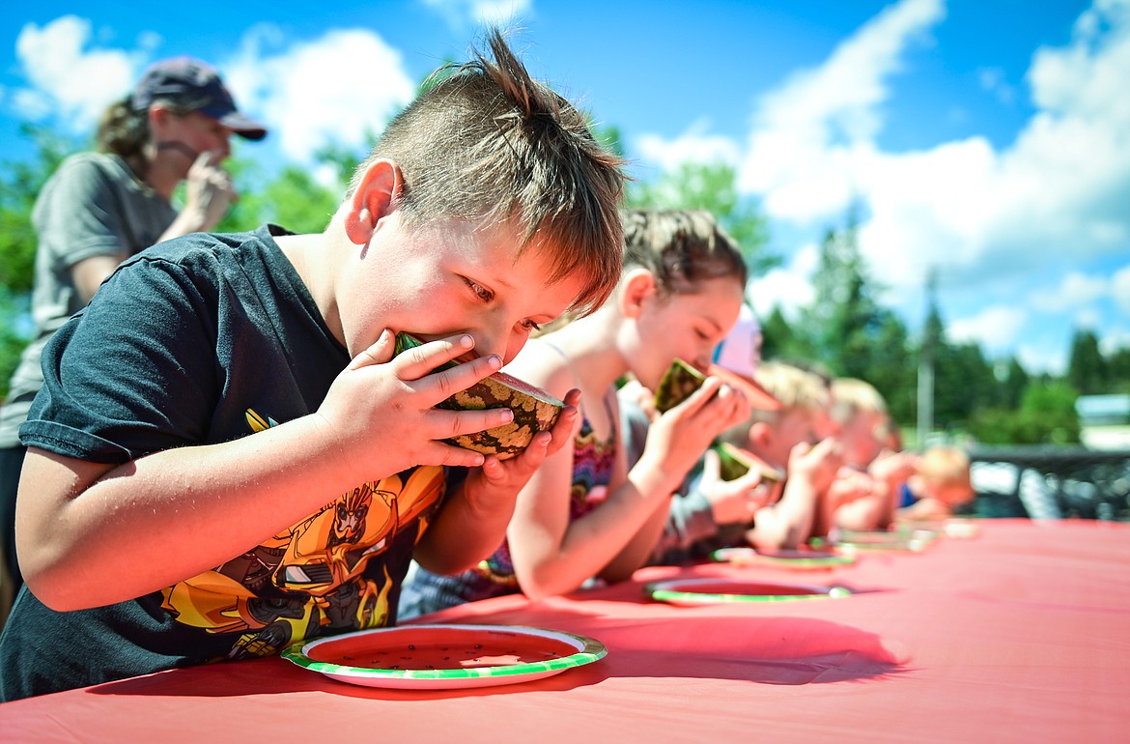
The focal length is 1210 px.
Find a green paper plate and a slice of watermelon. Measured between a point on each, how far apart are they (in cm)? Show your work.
Green paper plate: pixel (445, 655), depth ≈ 95.6 cm
Slice of watermelon: pixel (497, 396), depth ≈ 94.6 cm
Gap across the image ≈ 20.8 cm
Depth gap = 95.6 - 94.6 = 1.0 cm
Total distance = √(gap across the image² + depth gap²) = √(20.8² + 1.0²) = 20.8 cm
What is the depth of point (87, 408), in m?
0.84
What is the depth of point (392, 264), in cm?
93.7
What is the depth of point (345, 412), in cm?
86.1
